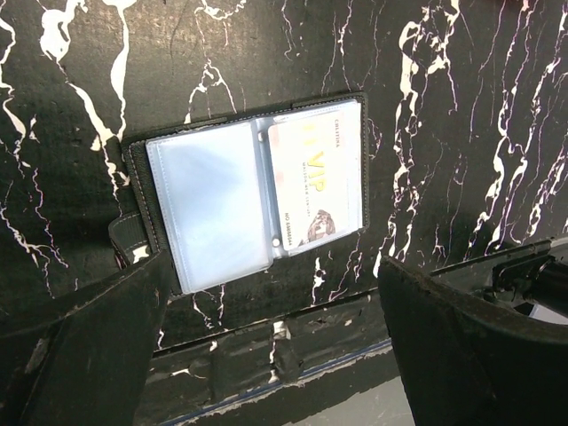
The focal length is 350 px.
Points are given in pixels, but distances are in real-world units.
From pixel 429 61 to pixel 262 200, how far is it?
16.9 centimetres

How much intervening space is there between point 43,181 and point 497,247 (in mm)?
437

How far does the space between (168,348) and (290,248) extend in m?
0.11

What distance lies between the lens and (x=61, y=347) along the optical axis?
0.07 m

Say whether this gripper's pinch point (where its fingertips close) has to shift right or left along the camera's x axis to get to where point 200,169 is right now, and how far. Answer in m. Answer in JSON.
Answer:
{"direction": "left", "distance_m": 0.041}

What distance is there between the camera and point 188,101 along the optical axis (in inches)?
7.37

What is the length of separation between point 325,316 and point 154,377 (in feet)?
0.46

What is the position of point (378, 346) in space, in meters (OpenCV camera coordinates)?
(0.100, 0.131, 0.346)

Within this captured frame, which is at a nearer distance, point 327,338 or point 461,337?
point 461,337

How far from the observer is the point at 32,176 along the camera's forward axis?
0.16 meters

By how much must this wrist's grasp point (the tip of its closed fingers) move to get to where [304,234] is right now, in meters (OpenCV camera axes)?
(0.020, -0.006, 0.091)

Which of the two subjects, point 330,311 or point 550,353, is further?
point 330,311

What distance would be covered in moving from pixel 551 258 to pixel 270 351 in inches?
15.84

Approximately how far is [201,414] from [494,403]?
24.8cm

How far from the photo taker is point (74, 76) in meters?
0.16

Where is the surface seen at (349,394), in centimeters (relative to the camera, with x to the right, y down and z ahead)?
(7.2, 18.1, 34.9)

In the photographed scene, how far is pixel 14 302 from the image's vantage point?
178 mm

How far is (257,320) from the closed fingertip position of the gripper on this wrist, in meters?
0.13

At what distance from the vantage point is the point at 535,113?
1.137 ft

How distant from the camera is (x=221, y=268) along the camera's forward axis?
0.712 ft

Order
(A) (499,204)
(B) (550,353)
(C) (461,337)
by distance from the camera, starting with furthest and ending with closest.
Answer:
(A) (499,204)
(C) (461,337)
(B) (550,353)

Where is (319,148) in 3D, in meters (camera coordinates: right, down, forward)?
(0.026, -0.043, 0.223)

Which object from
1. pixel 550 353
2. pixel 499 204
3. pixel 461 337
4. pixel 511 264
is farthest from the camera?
pixel 511 264

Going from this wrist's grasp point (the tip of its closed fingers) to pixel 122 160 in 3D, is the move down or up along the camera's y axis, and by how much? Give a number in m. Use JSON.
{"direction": "up", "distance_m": 0.048}

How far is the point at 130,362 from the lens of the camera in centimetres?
10.9

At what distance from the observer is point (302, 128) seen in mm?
212

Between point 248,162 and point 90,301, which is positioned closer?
point 90,301
